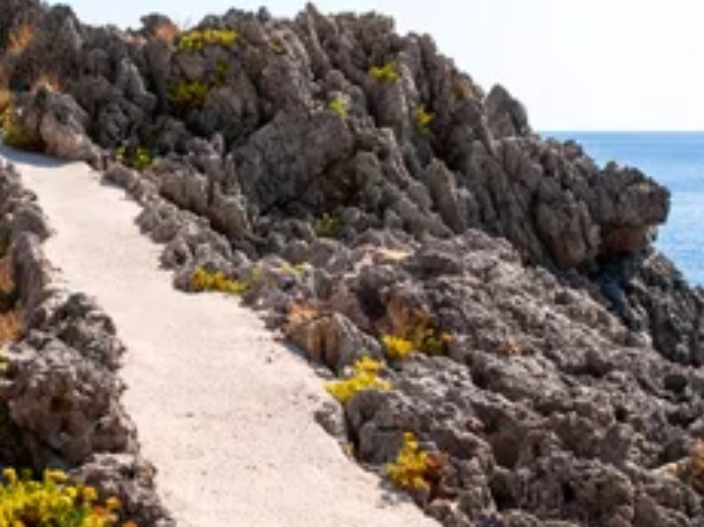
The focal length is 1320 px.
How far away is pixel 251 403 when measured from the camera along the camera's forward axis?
619 inches

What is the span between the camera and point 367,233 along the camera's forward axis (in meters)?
26.4

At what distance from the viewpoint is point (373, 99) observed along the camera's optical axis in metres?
31.9

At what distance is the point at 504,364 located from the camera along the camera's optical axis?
1747 centimetres

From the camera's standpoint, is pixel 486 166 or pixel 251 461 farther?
pixel 486 166

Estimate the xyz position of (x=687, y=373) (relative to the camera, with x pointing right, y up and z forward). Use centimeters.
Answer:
(486, -160, 1954)

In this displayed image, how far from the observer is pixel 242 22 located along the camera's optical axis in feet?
104

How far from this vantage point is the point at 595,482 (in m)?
14.5

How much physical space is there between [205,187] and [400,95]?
261 inches

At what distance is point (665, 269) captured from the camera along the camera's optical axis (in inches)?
1351

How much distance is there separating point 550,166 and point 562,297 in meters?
8.97

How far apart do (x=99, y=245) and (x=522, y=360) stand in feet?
26.9

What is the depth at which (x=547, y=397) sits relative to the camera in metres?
16.7

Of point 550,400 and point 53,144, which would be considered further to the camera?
point 53,144

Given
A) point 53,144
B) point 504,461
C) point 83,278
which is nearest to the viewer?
point 504,461

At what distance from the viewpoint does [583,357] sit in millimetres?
19055

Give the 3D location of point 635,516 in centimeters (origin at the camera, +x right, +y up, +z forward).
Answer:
(299, -267, 1417)

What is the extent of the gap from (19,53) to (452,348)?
18983mm

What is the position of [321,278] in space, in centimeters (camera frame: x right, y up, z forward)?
(-48, -24, 2067)

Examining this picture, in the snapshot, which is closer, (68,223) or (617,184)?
(68,223)

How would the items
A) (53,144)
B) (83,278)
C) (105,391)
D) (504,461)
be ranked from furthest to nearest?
(53,144), (83,278), (504,461), (105,391)

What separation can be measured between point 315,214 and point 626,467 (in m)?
14.6

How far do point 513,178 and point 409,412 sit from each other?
17.7m
